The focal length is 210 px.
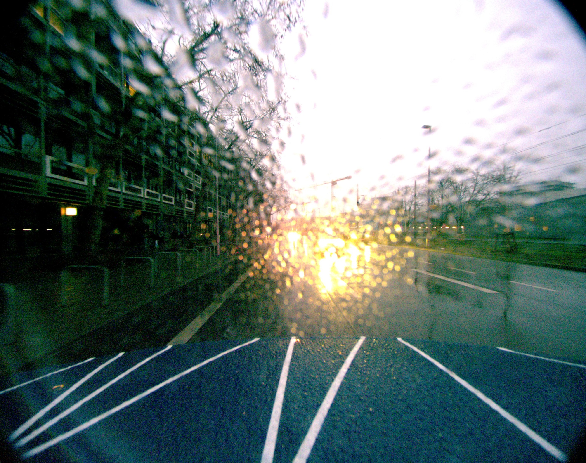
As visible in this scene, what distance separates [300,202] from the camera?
60350mm

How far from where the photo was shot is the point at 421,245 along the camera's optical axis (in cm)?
1758

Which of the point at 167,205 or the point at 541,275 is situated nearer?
the point at 541,275

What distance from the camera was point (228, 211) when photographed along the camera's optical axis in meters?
48.2

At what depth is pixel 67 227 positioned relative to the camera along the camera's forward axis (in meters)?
13.2

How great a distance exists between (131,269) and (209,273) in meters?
4.05

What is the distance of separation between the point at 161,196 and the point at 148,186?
1.59 metres

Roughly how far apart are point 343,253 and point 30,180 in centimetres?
1722

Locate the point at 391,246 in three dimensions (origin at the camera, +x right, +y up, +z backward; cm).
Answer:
(875, -110, -1843)

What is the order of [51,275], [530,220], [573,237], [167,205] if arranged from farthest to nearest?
1. [530,220]
2. [573,237]
3. [167,205]
4. [51,275]

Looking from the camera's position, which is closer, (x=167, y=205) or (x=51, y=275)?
(x=51, y=275)

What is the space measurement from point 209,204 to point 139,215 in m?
16.7

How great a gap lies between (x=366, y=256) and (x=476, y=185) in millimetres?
68455

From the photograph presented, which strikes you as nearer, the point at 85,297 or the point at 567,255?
the point at 85,297

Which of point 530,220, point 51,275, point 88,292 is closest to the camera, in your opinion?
point 88,292

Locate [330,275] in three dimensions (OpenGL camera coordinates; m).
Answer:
(1.32, -1.53, -7.51)

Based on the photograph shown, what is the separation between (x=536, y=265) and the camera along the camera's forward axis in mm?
7750

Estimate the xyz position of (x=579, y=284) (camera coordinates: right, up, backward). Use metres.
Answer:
(7.71, -1.37, -5.55)

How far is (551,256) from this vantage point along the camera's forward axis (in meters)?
9.67

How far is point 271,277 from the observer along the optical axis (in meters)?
7.63

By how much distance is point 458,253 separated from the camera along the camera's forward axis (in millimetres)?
11519

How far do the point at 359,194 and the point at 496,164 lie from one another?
24082mm

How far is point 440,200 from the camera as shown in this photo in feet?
171
